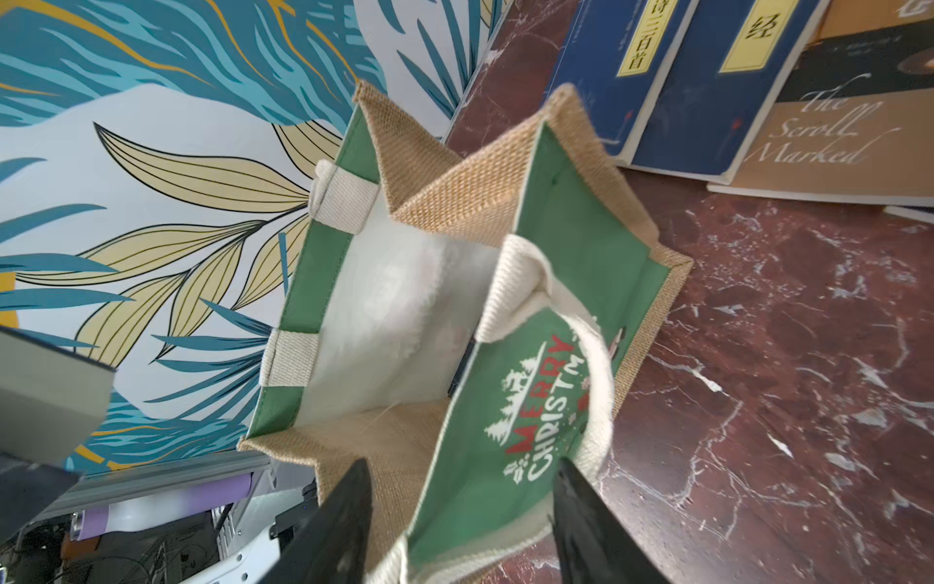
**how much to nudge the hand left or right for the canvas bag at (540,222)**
Roughly 3.3 cm right.

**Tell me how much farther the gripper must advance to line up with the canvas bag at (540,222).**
7.2 cm along the approach axis.

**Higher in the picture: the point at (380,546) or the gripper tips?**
In the picture, the gripper tips appear higher than the point at (380,546).

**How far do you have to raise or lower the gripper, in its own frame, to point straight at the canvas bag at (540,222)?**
It's 4.9 cm up.

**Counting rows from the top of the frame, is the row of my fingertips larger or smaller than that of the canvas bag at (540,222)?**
The row number is larger for the fingertips.

